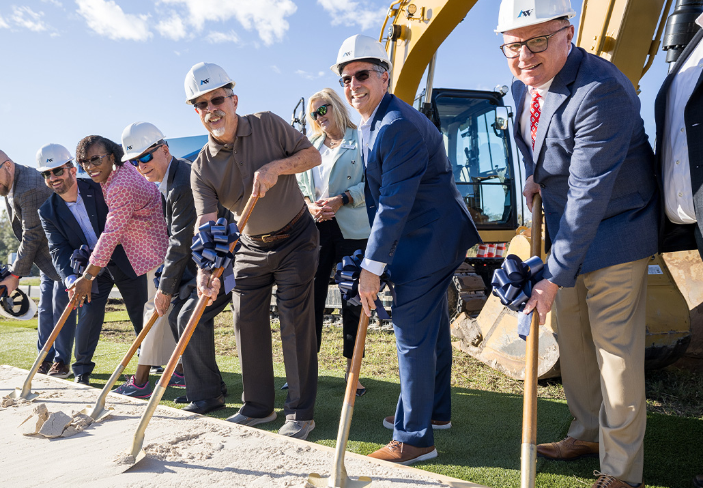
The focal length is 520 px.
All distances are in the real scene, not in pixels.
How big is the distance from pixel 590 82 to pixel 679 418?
2.25m

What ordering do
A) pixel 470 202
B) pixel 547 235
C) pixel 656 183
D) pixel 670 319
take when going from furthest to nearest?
pixel 470 202
pixel 670 319
pixel 547 235
pixel 656 183

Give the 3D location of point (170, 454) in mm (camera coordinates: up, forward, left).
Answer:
(-1076, 2623, 929)

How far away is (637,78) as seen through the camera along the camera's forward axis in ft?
12.8

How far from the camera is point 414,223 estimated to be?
267cm

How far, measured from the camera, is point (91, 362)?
4688 mm

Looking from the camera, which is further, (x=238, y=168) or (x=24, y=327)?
(x=24, y=327)

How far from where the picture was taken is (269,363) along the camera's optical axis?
11.0 feet

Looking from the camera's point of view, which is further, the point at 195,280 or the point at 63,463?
the point at 195,280

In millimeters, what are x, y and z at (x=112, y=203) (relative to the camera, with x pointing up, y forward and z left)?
(313, 3969, 1854)

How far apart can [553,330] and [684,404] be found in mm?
897

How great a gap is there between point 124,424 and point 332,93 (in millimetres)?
2792

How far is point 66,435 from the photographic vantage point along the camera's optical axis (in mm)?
3005

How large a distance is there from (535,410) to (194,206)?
2.62m

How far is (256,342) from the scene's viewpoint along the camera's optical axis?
3.31 m

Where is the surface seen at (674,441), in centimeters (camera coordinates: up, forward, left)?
(-105, 285, -172)

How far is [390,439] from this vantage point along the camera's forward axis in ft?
9.98

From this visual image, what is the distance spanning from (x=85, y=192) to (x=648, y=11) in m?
4.80

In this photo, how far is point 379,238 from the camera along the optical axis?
2.44 meters

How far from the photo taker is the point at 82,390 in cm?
398

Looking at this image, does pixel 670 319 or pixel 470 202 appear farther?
pixel 470 202

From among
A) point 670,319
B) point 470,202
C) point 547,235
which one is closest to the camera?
point 547,235

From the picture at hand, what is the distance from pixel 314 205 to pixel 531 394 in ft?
8.15
